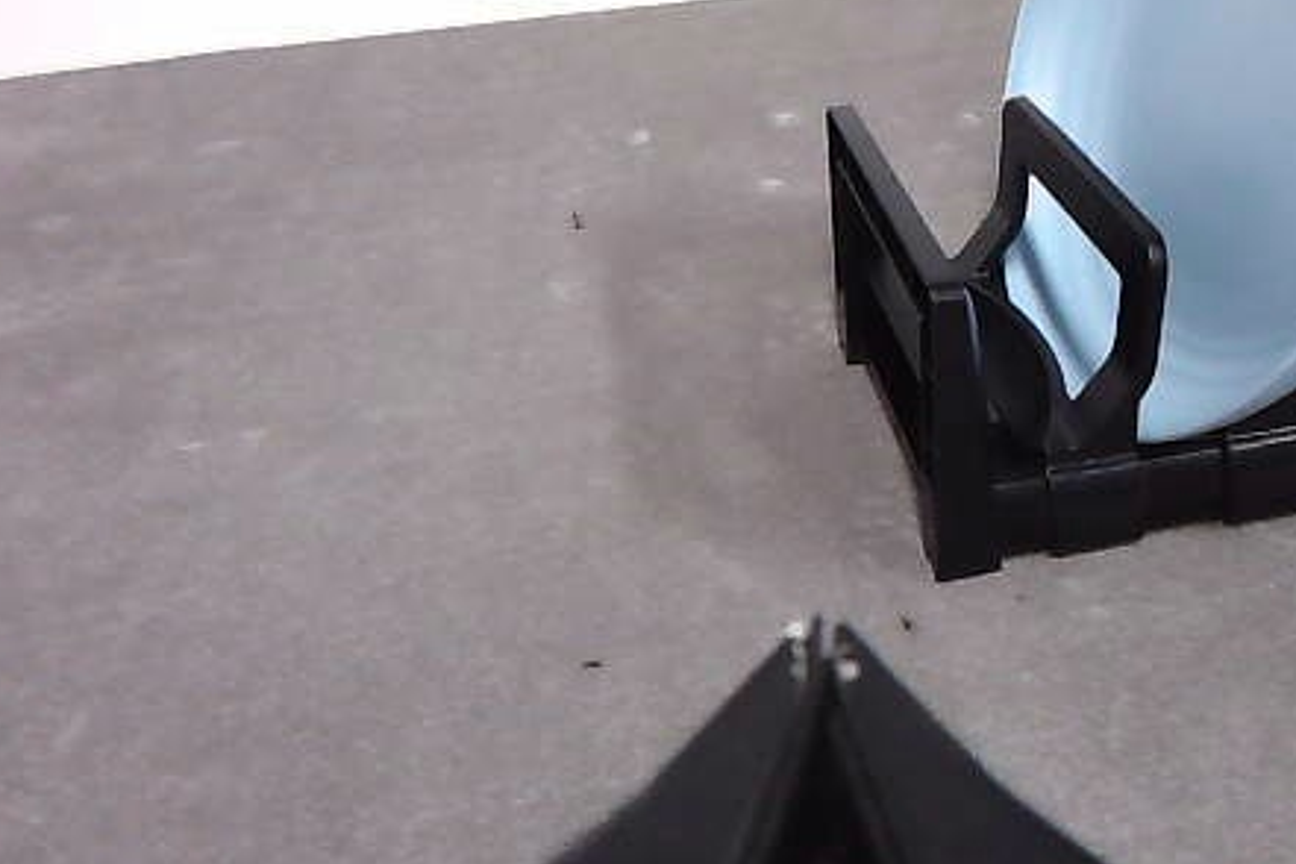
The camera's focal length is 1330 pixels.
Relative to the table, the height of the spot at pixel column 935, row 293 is 3.0 inches.
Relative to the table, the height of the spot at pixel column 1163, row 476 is 0.6 inches.
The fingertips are 4.7 inches off the table.
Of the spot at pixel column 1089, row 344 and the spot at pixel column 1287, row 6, the spot at pixel column 1089, row 344 is lower.
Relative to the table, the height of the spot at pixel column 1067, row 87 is 2.6 inches.
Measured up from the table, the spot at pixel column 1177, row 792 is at 0.0 inches.
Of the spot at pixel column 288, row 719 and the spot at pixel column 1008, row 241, the spot at pixel column 1008, row 241 is higher.
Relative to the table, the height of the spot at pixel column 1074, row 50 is 3.0 inches.
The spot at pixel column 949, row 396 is 1.9 inches above the table.
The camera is 8.3 inches above the table.
